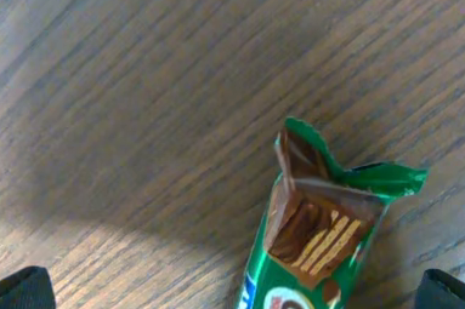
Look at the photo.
Q: What lateral and vertical jog brings the TCP onto the line toward the green Milo bar at [306, 252] (mm)?
A: 20 to the right and 6 up
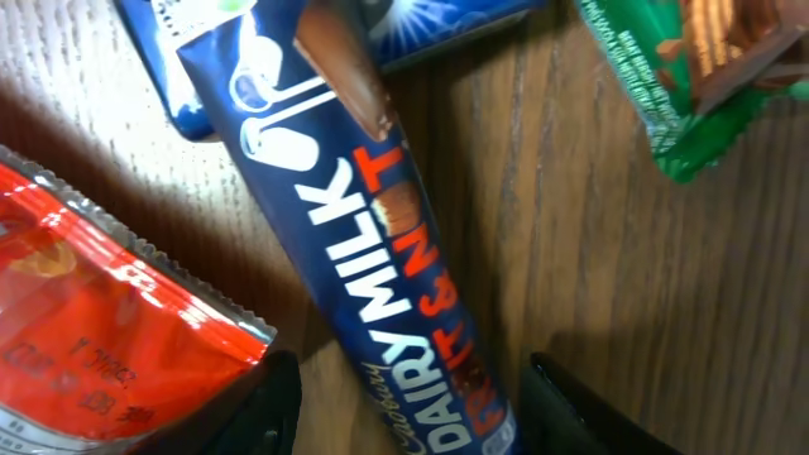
Q: What lateral and vertical jog brings the TCP onto the line toward the blue Dairy Milk chocolate bar at [379, 253] (mm)?
A: 4 to the left and 35 up
